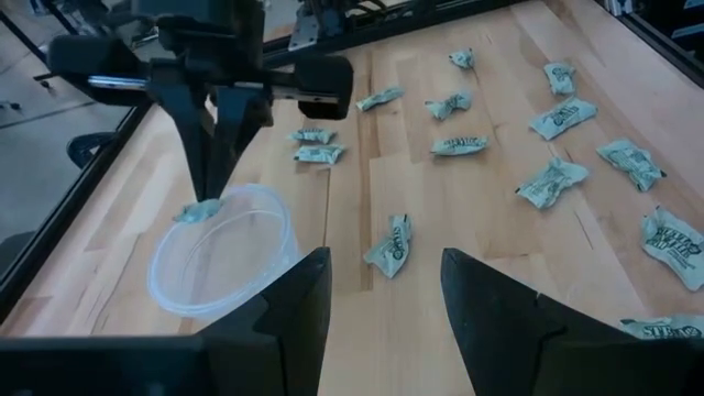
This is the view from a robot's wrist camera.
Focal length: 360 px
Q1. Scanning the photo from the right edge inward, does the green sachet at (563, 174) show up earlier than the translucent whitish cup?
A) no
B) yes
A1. B

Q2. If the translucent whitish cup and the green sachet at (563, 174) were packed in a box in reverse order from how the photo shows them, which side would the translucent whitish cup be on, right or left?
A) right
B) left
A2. A

